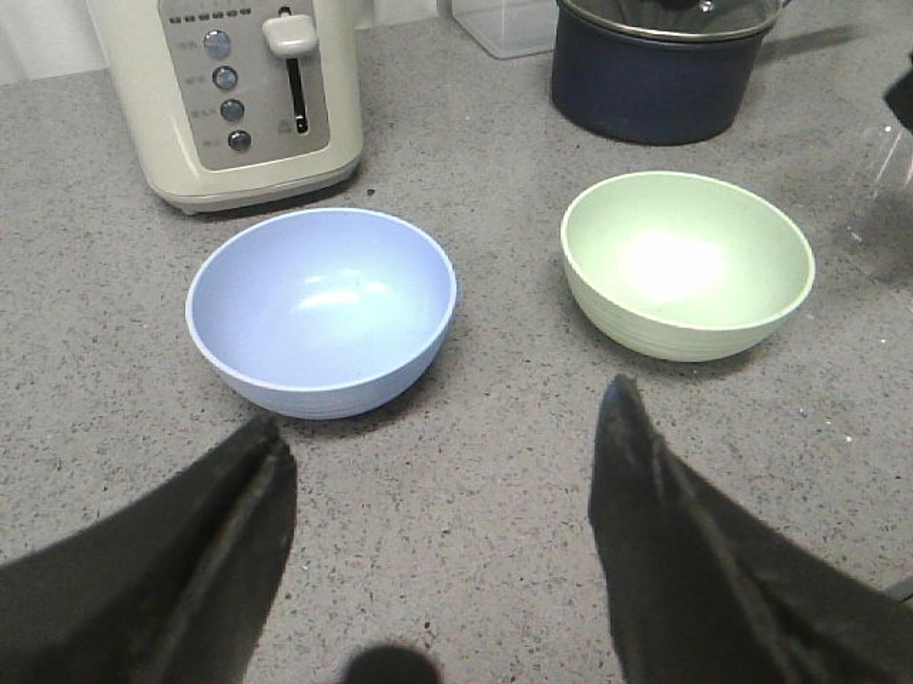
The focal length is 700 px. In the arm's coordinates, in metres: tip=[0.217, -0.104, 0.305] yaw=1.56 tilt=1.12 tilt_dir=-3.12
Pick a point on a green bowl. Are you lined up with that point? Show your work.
Green bowl: at (686, 267)
Where the gripper would land if it went straight down: below the picture
Offset right in the picture ≈ 0.139 m
Offset up in the picture ≈ 0.270 m
Picture right, in the arm's axes = (cos(yaw), sin(yaw)) = (cos(1.56), sin(1.56)) = (0.011, 1.000)
Picture up, in the arm's axes = (-sin(yaw), cos(yaw)) = (-1.000, 0.011)
Move = offset right × picture right + offset up × picture up = 0.139 × (0.011, 1.000) + 0.270 × (-1.000, 0.011) = (-0.268, 0.142) m
Target = tip + move = (0.217, -0.104) + (-0.268, 0.142) = (-0.051, 0.038) m
Length of the move = √((-0.268)² + 0.142²) = 0.303 m
Lined up (within 0.02 m)? 0.303 ≥ 0.02, so no
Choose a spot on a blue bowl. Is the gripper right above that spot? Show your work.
Blue bowl: at (321, 309)
Where the gripper would land if it went straight down: below the picture
Offset right in the picture ≈ -0.081 m
Offset up in the picture ≈ 0.225 m
Picture right, in the arm's axes = (cos(yaw), sin(yaw)) = (cos(1.56), sin(1.56)) = (0.011, 1.000)
Picture up, in the arm's axes = (-sin(yaw), cos(yaw)) = (-1.000, 0.011)
Move = offset right × picture right + offset up × picture up = -0.081 × (0.011, 1.000) + 0.225 × (-1.000, 0.011) = (-0.226, -0.079) m
Target = tip + move = (0.217, -0.104) + (-0.226, -0.079) = (-0.009, -0.183) m
Length of the move = √((-0.226)² + (-0.079)²) = 0.239 m
Lined up (within 0.02 m)? 0.239 ≥ 0.02, so no
